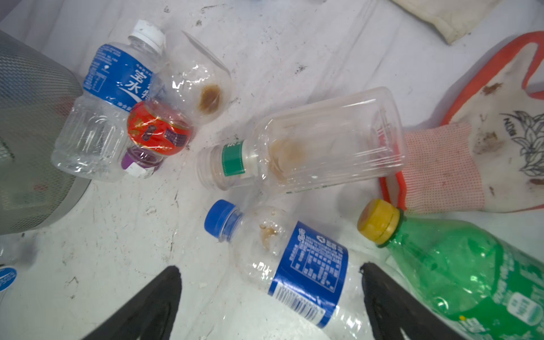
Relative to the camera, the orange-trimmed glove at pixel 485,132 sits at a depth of 6.0 inches.
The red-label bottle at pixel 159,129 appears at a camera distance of 7.1 inches.
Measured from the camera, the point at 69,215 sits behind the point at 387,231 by 4.3 inches.
